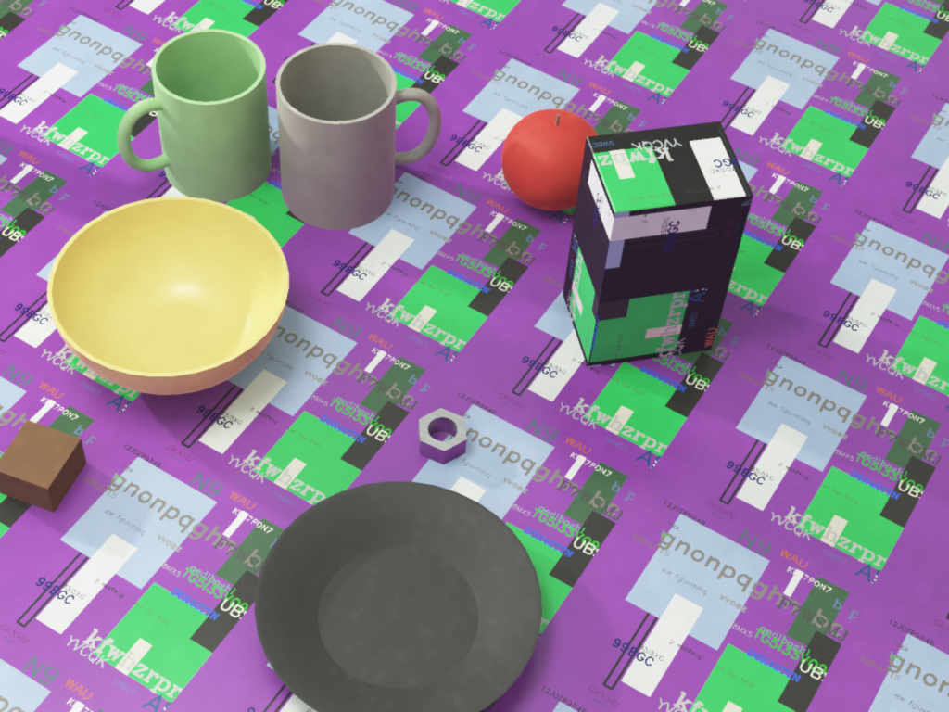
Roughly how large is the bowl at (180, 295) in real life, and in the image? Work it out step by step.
True size ≈ 16.5 cm
Edges: (47, 295), (286, 295)
Apparent size = 286 - 47 = 239 px
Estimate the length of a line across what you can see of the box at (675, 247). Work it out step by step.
True size ≈ 11.9 cm
Edges: (571, 232), (736, 257)
Apparent size = √((736 - 571)² + (257 - 232)²) = 167 px
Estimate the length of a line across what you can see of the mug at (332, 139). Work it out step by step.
True size ≈ 13.6 cm
Edges: (285, 202), (389, 64)
Apparent size = √((389 - 285)² + (202 - 64)²) = 173 px
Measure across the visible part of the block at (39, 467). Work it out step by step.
True size ≈ 5.2 cm
Edges: (27, 503), (54, 429)
Apparent size = √((54 - 27)² + (503 - 429)²) = 79 px
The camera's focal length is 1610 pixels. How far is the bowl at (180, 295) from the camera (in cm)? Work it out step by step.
Depth = focal length × true size / apparent size = 1610 × 16.5 / 239 = 111.2 cm
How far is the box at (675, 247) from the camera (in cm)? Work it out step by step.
Depth = focal length × true size / apparent size = 1610 × 11.9 / 167 = 114.7 cm
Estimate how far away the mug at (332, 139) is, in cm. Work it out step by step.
Depth = focal length × true size / apparent size = 1610 × 13.6 / 173 = 126.6 cm
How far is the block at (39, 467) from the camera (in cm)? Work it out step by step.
Depth = focal length × true size / apparent size = 1610 × 5.2 / 79 = 106.0 cm
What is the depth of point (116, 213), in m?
1.160
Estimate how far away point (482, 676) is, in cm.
100.1
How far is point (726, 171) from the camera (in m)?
1.076
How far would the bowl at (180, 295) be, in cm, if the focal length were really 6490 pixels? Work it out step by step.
Depth = focal length × true size / apparent size = 6490 × 16.5 / 239 = 448.1 cm
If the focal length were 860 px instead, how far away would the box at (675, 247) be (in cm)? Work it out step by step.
Depth = focal length × true size / apparent size = 860 × 11.9 / 167 = 61.3 cm
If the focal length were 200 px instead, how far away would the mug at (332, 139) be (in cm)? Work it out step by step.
Depth = focal length × true size / apparent size = 200 × 13.6 / 173 = 15.7 cm
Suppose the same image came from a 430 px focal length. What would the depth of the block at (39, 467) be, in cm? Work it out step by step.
Depth = focal length × true size / apparent size = 430 × 5.2 / 79 = 28.3 cm
